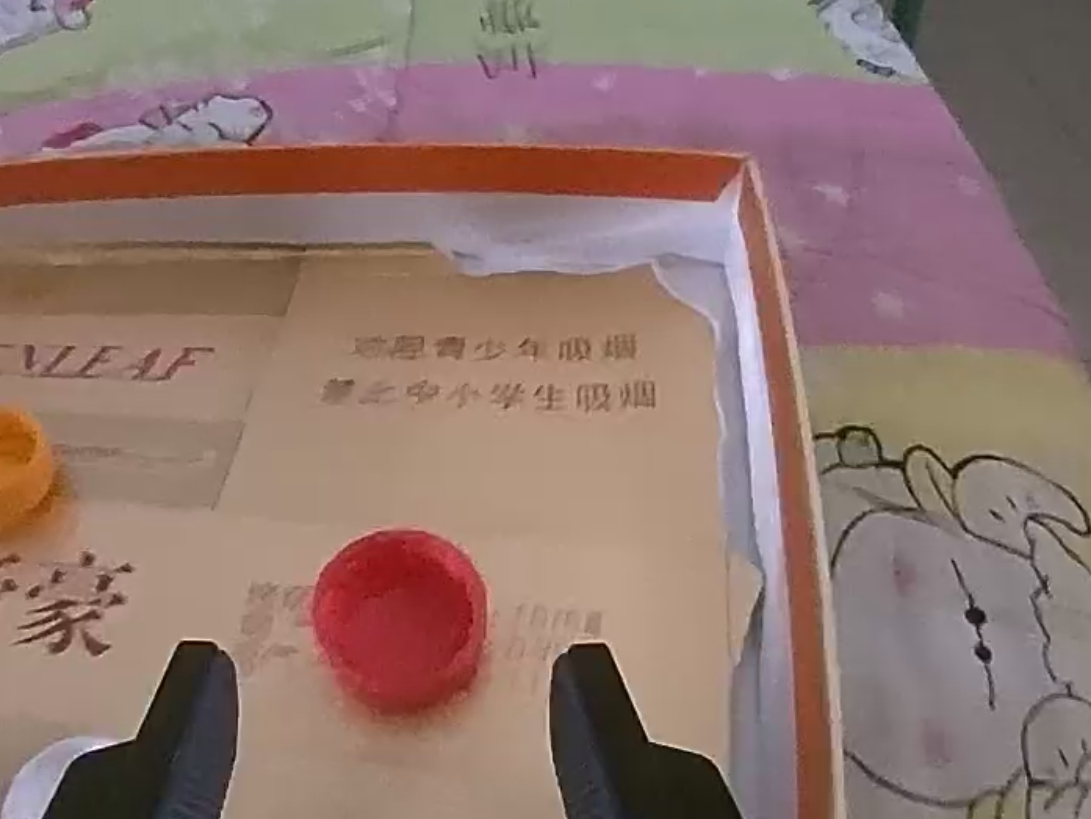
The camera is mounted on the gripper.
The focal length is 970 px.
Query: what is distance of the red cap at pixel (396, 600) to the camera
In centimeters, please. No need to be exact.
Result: 17 centimeters
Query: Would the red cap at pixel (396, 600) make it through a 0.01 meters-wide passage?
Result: No
